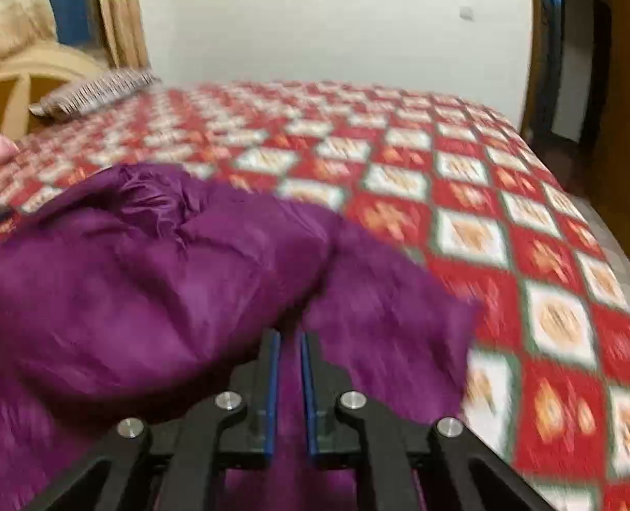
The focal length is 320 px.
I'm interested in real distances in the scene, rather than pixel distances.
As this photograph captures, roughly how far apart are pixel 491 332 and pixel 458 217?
6.53 inches

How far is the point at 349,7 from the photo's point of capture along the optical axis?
1464mm

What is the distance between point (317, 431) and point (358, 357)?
0.11 meters

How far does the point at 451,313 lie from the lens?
0.20 metres

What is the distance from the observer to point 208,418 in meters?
0.06

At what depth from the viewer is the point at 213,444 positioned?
5.6 centimetres

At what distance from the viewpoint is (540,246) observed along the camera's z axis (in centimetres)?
30.7

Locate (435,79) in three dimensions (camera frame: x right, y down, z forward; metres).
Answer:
(0.766, -1.074, 1.631)

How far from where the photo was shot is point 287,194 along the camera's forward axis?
15.05 inches

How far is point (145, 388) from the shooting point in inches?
4.65

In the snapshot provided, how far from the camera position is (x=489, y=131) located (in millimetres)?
643

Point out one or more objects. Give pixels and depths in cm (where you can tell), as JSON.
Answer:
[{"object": "curved headboard", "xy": [20, 81]}, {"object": "quilt", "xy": [448, 175], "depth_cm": 43.5}, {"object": "striped pillow", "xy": [98, 94], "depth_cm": 102.6}, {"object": "jacket", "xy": [139, 287], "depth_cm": 14.4}]

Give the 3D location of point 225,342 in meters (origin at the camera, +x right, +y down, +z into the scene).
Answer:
(-0.039, 0.039, 0.132)

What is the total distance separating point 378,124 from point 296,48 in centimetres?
150.1

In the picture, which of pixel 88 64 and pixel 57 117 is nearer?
pixel 57 117

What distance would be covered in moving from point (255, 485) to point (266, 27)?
2.20 metres

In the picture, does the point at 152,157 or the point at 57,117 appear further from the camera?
the point at 57,117

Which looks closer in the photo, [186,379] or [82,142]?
[186,379]
